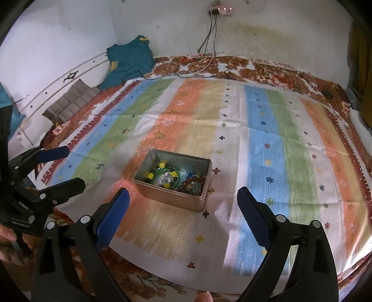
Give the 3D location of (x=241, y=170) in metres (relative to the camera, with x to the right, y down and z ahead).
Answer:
(0.136, 0.045, 0.330)

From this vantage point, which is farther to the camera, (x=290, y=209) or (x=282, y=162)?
(x=282, y=162)

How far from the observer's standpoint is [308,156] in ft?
1.083

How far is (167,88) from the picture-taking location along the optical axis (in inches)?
26.35

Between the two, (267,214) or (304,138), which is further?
(304,138)

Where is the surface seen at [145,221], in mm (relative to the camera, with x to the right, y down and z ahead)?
(-80, 141, 259)

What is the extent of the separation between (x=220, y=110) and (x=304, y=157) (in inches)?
13.41

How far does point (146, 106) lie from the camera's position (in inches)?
22.64

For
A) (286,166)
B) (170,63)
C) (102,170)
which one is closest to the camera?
(286,166)

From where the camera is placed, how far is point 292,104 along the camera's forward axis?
521mm

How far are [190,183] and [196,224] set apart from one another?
0.095 metres

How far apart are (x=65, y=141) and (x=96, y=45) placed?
0.936m

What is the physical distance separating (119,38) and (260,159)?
1.505m

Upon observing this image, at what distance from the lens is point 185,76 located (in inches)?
30.10

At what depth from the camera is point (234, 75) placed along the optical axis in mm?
732

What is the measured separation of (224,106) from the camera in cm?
52.3

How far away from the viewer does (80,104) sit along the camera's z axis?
2.185 ft
